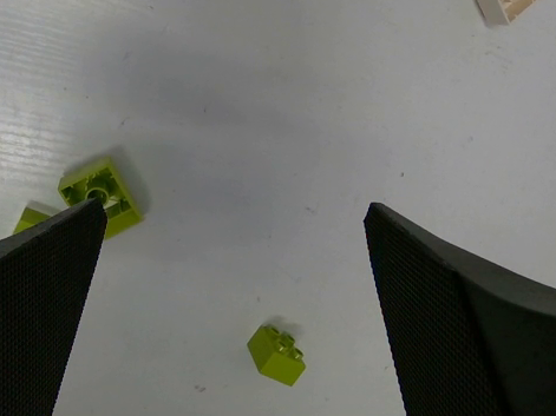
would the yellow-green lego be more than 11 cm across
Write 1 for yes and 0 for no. 0
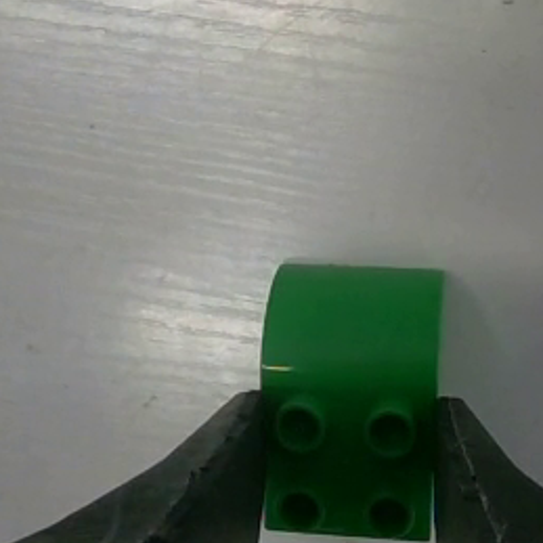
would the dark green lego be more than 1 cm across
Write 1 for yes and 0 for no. 1
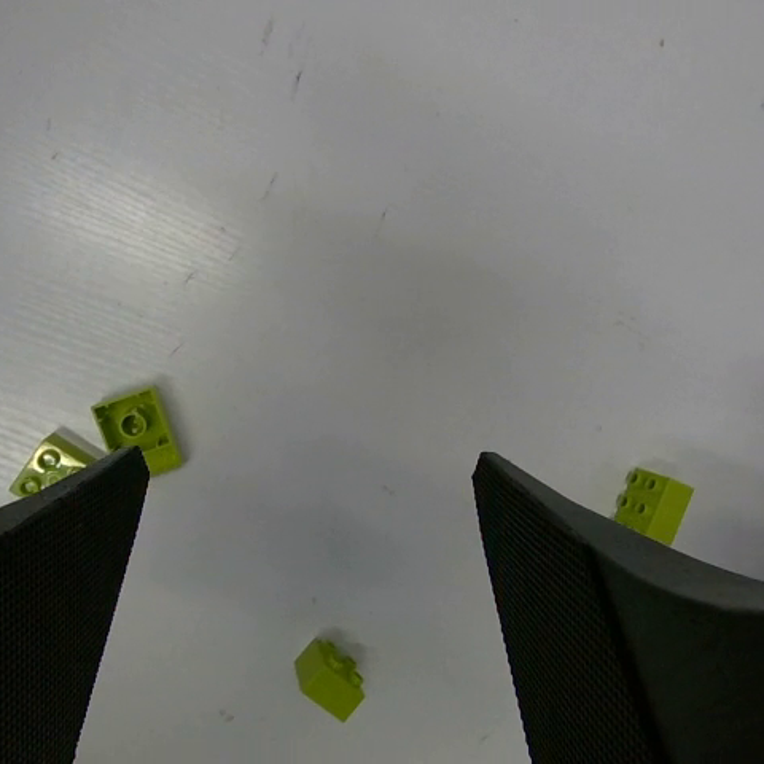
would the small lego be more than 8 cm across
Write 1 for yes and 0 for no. 0
